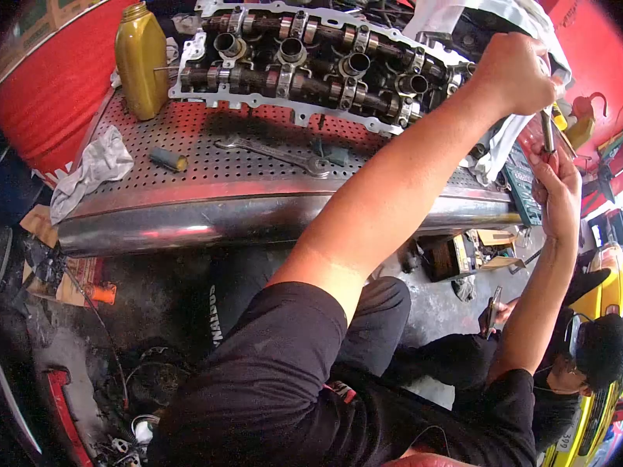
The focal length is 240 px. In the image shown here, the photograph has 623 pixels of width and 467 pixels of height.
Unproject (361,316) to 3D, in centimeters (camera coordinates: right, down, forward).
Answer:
(12.3, 20.3, 55.3)

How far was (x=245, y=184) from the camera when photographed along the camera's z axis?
31.9cm

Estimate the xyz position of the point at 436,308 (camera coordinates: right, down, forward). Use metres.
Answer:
(0.619, 0.366, 1.025)

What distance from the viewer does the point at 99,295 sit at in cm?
67.7

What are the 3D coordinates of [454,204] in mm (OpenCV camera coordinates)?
(288, -61, 422)

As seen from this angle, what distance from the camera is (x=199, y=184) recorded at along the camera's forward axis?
1.001ft

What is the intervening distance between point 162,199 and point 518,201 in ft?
2.621

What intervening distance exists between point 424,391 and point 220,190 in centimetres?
113.8

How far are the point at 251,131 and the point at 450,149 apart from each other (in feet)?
1.033

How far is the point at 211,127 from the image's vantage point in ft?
1.179

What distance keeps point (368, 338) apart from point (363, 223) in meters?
0.429

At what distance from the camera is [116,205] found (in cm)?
25.8

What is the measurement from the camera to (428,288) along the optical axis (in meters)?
1.056

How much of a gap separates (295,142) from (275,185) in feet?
0.339

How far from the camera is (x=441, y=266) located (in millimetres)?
1010

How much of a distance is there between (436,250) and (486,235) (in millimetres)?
407

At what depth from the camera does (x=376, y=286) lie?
1.960 feet

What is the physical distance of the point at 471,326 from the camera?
100.4 centimetres
